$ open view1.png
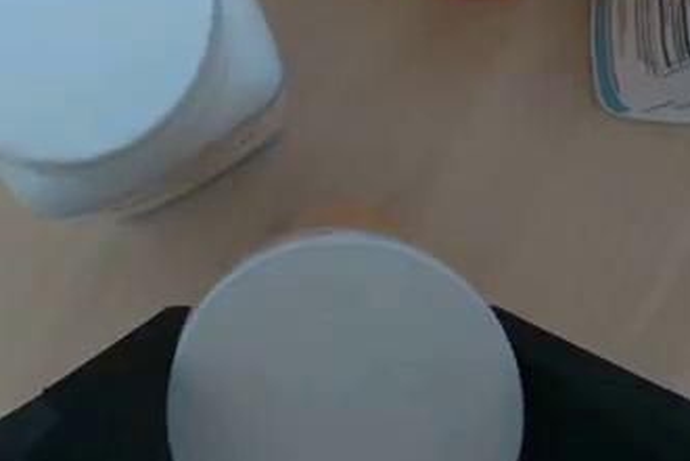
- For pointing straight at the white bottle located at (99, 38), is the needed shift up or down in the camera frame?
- up
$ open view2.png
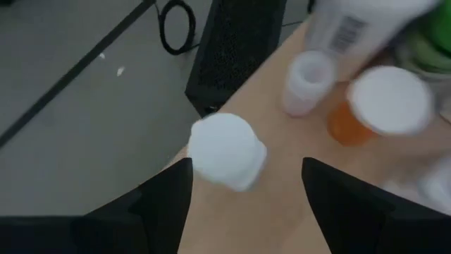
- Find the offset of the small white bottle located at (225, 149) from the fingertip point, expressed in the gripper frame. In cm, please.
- left: 1.1 cm, then up: 0.2 cm, then forward: 1.8 cm
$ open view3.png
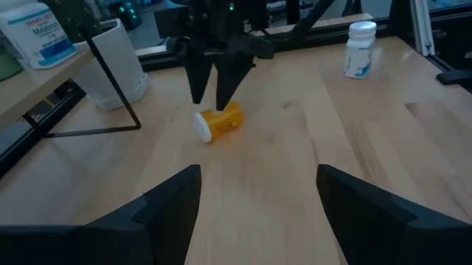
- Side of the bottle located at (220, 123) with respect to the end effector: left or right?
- left
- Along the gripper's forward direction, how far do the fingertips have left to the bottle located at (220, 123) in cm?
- 23.3 cm
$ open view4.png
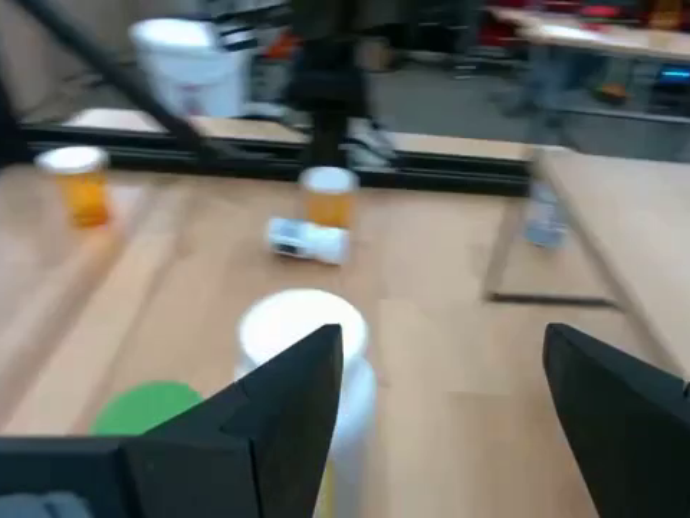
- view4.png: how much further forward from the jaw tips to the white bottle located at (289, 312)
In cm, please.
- 8.7 cm
